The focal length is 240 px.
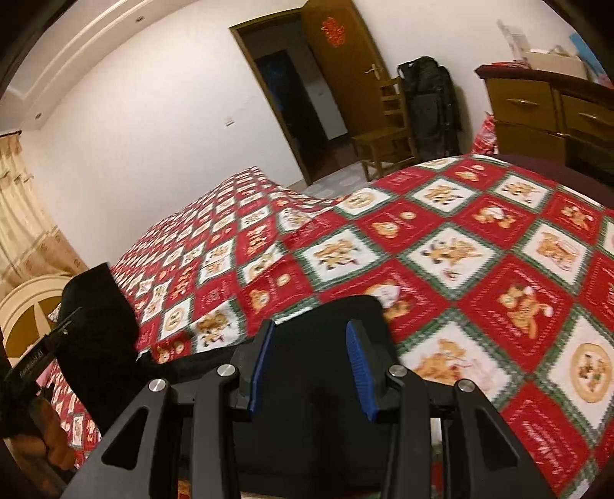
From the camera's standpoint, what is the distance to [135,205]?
2039 millimetres

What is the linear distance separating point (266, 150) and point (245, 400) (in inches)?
107.75

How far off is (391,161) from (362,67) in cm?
101.2

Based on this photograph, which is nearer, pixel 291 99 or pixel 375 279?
pixel 375 279

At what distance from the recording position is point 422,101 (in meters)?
1.266

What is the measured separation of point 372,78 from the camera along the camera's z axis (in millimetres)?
1628

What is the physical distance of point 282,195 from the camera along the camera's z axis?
664mm

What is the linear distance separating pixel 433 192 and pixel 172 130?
262.9 cm

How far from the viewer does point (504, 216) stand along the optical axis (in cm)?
23.0

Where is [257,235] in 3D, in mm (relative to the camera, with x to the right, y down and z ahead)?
(-110, -61, 499)

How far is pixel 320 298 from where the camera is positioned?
0.259 m

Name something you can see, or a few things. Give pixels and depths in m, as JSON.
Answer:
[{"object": "red checked bedspread", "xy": [480, 250], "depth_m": 0.215}]

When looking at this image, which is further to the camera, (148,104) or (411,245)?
(148,104)

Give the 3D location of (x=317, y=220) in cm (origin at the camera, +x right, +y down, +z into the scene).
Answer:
(1.4, -7.5, 40.0)

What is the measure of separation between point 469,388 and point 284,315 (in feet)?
0.708

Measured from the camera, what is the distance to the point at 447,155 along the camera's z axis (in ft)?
4.533

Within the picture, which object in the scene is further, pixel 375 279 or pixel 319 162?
pixel 319 162

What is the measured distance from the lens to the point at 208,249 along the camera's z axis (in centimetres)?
55.1
